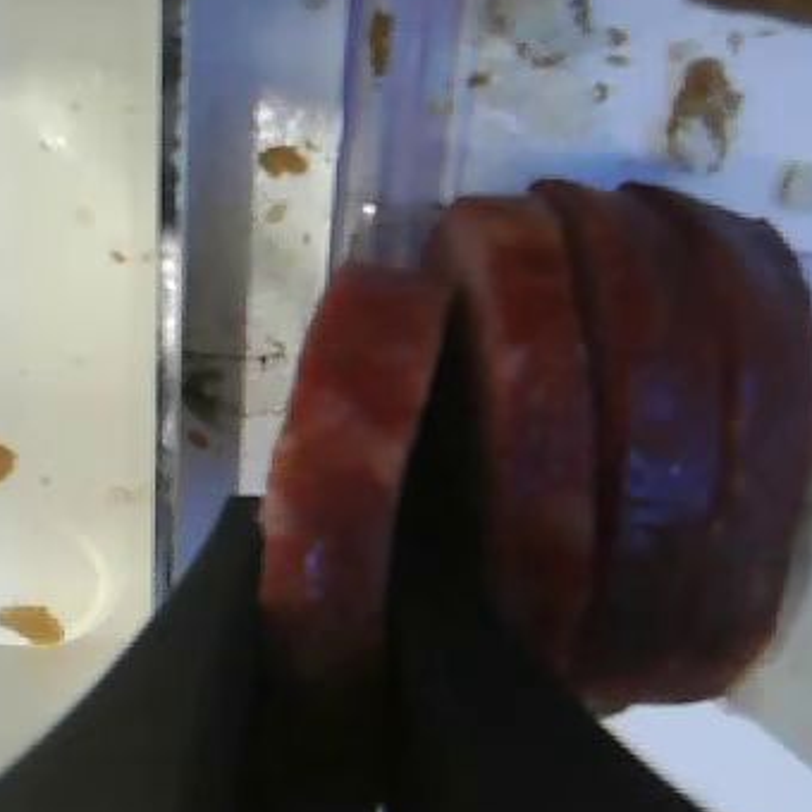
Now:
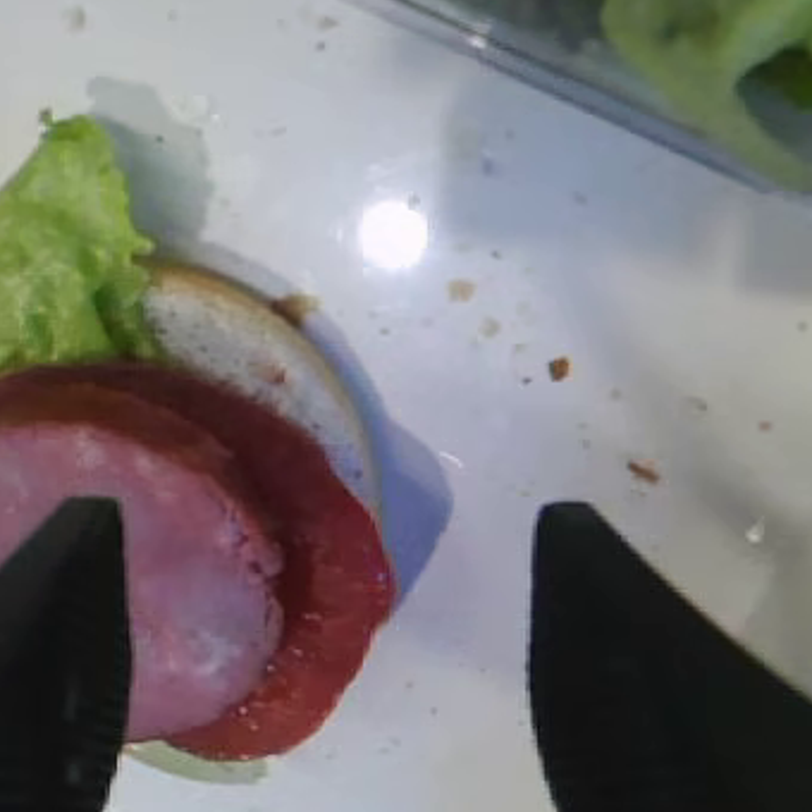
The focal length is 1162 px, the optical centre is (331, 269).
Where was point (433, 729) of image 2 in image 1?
out of view
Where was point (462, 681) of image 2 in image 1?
out of view
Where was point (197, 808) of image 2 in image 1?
out of view
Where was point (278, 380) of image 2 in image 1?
out of view
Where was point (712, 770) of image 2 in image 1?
on the gripper
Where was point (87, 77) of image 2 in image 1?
out of view
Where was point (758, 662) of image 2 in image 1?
on the gripper
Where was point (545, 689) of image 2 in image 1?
on the gripper
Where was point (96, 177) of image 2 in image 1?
out of view
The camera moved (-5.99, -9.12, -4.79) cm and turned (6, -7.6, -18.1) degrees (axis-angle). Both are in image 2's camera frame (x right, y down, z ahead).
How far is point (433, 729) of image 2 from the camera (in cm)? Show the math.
In image 1: out of view, so can't triangulate
Estimated depth ≈ 21.8 cm
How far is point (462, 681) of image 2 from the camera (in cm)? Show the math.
In image 1: out of view, so can't triangulate
Estimated depth ≈ 21.3 cm
